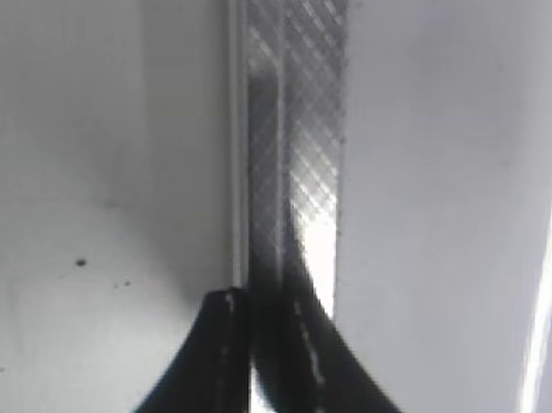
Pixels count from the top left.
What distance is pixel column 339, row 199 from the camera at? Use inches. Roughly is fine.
5 in
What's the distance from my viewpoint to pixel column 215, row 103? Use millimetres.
106 mm
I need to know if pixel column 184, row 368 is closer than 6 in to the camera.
yes
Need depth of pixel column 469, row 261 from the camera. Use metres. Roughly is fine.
0.13 m
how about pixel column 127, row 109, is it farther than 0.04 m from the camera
yes
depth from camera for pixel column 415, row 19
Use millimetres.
105 mm
